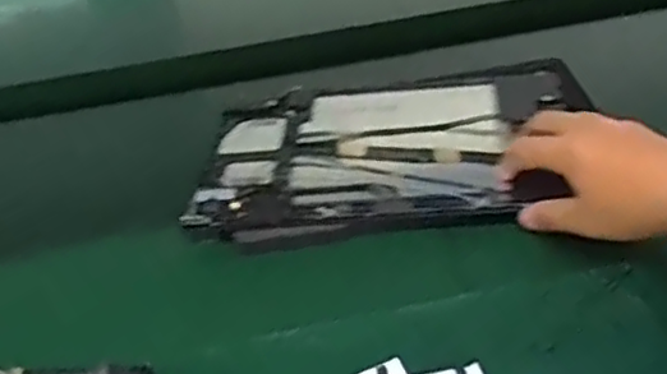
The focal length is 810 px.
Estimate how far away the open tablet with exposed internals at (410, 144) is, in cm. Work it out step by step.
Edge pixels: (209, 157), (591, 110)
Physical size ≈ 25.1 cm
Size in pixels = √((591 - 209)² + (157 - 110)²) = 385 px
Depth = focal length × physical size / size in pixels = 810 × 25.1 / 385 = 52.8 cm
